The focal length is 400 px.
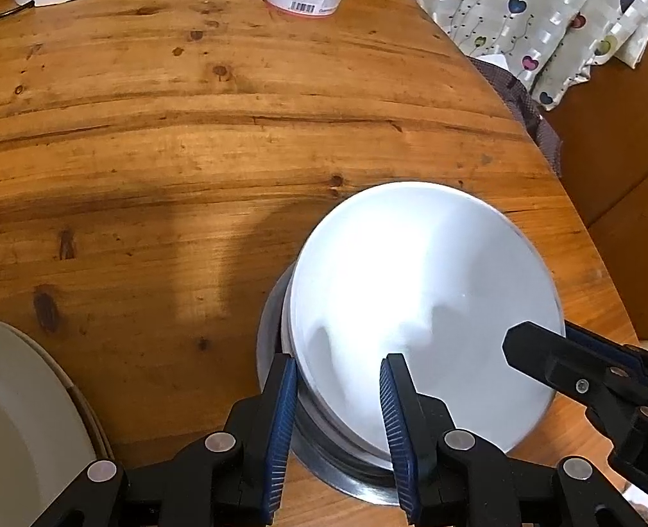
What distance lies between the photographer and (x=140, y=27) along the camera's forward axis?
29.5 centimetres

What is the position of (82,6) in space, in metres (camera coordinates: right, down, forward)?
(-0.262, -0.275, 0.296)

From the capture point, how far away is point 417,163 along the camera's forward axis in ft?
0.971

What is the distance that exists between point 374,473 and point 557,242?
273 millimetres

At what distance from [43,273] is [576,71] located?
106.1cm

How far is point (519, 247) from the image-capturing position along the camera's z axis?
15.9 centimetres

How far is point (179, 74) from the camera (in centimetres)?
27.5

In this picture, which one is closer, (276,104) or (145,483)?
(145,483)

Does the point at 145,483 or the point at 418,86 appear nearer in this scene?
the point at 145,483

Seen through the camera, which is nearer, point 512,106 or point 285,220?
point 285,220

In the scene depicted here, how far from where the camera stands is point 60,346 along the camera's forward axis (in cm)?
16.0

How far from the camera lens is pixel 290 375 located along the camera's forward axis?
0.110 meters

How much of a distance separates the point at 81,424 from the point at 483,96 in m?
0.465

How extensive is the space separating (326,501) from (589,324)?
0.252m

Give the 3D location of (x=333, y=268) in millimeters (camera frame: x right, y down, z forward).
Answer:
(4, 2, 146)

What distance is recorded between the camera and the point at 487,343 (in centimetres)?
16.4

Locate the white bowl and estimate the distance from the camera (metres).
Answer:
(421, 298), 0.175 metres

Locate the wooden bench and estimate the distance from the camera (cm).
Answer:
[113, 144], 22.5 cm

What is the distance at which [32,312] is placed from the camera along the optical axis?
0.532 ft
